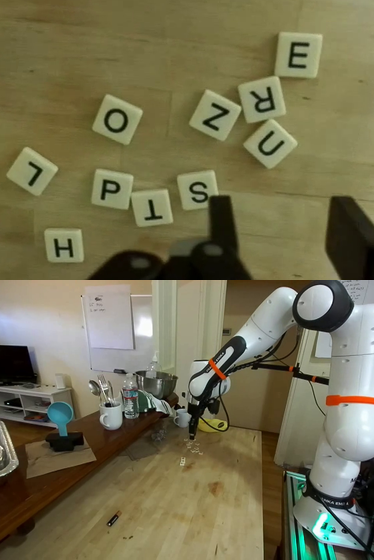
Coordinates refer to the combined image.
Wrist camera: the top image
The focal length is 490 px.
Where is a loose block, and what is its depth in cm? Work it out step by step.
Pixel: (198, 190)
Endpoints: (179, 193), (217, 187)
Size in pixels = √((217 - 179)² + (193 - 187)²) = 38 px
Physical size ≈ 1.9 cm
Distance = focal length · physical size / size in pixels = 490 · 1.9 / 38 = 24.5 cm
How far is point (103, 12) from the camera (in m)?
0.21
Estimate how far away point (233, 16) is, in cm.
21.1
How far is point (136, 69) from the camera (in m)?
0.22
